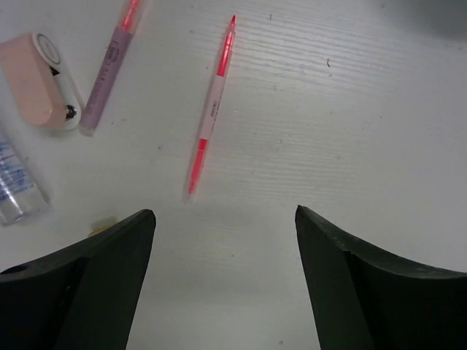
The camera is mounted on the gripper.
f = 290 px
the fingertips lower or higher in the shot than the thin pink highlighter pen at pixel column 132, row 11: lower
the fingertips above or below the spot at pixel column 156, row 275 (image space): above
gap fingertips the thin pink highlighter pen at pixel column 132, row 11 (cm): 16.4
